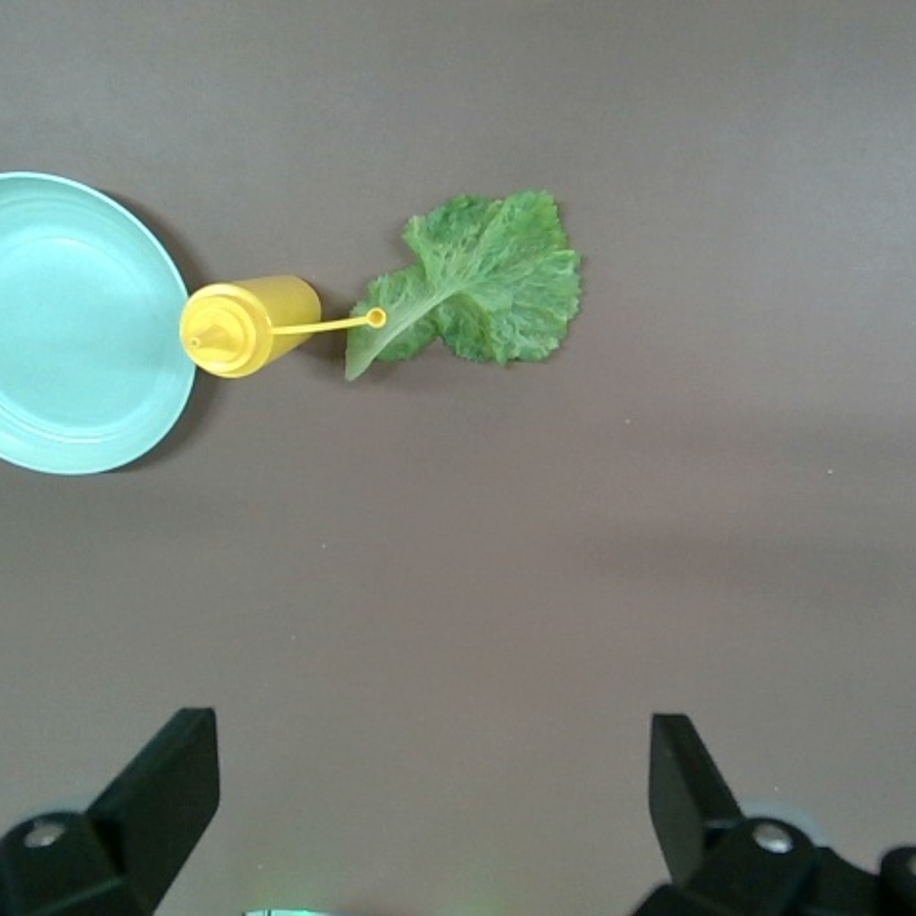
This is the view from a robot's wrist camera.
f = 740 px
Question: Say whether the green lettuce leaf @ x=491, y=287 is less than 0.76 m from the pincer tips. Answer yes or no.
Answer: Yes.

